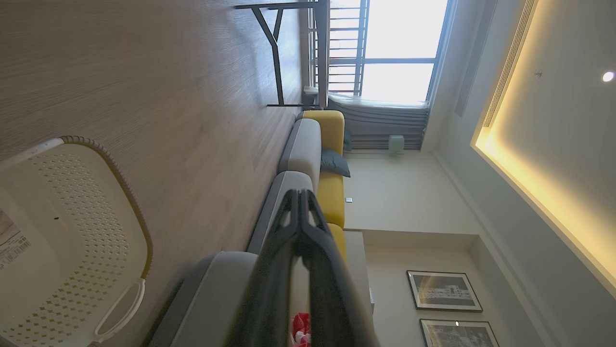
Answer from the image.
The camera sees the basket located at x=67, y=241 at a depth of 41.6 cm.
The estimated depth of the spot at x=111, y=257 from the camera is 43.8 cm.
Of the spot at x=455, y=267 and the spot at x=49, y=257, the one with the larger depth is the spot at x=455, y=267.
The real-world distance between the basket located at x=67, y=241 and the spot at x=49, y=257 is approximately 3.5 cm.
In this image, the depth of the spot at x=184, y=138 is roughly 79.0 cm.
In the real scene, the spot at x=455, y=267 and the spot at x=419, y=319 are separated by 76.7 cm, point to point.
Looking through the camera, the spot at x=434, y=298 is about 222.5 cm away.
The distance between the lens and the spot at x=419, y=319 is 206.4 cm.
